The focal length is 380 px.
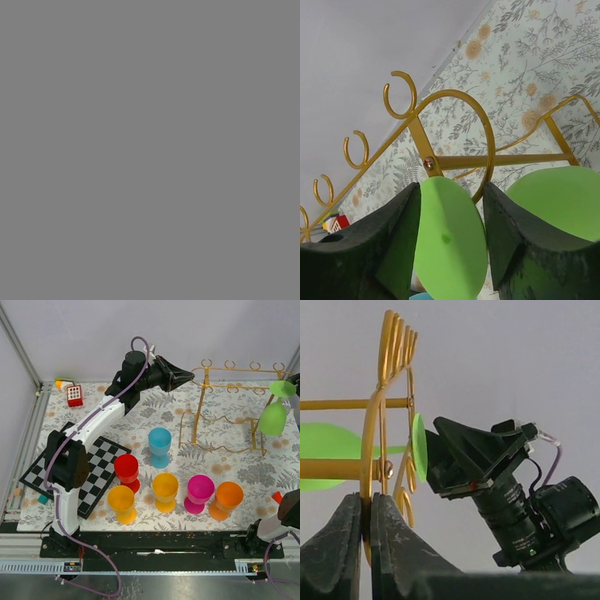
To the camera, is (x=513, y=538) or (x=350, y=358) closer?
(x=513, y=538)

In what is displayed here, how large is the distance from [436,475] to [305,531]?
1.325ft

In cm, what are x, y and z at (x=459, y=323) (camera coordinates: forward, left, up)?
(62.2, -1.2, 20.2)

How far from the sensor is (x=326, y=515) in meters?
0.726

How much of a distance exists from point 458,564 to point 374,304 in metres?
0.513

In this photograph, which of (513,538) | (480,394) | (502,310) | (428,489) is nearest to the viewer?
(513,538)

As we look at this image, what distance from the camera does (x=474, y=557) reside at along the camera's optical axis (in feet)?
2.526

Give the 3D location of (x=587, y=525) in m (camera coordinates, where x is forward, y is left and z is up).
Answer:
(0.490, -0.159, -0.089)

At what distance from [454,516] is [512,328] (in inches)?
13.71

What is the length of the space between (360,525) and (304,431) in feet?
1.007

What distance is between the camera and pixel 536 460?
692 millimetres

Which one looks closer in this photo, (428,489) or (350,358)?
(350,358)

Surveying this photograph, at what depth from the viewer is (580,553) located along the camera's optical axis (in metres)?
0.773

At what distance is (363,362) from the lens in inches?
24.88

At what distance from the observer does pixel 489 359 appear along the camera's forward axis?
0.644 meters

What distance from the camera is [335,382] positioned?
2.095 feet

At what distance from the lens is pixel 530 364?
0.651 meters

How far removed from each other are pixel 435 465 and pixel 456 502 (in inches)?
10.67

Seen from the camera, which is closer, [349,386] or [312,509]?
[349,386]

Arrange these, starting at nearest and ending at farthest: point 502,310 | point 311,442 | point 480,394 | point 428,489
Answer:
point 311,442 → point 502,310 → point 480,394 → point 428,489

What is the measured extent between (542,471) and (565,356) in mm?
193

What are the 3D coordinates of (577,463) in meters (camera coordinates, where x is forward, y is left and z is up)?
(0.709, -0.213, -0.024)

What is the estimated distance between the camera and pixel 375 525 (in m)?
0.103
